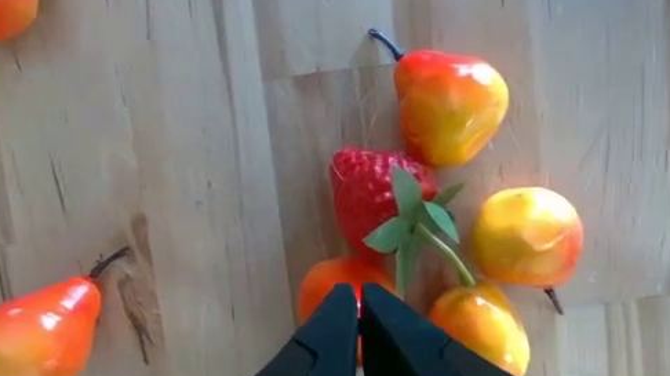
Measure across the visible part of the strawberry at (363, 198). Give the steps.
Physical size ≈ 2.8 cm
Opposite edges: (339, 227), (403, 153)
Size in the image = sqrt((403 - 339)^2 + (227 - 153)^2) = 98 px
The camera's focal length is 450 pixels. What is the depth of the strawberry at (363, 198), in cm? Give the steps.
Distance = focal length * physical size / size in the image = 450 * 2.8 / 98 = 12.9 cm
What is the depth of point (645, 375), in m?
0.152
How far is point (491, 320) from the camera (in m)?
0.124
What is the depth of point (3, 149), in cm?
14.4
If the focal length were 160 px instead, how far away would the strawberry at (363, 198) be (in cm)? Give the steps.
Distance = focal length * physical size / size in the image = 160 * 2.8 / 98 = 4.6 cm
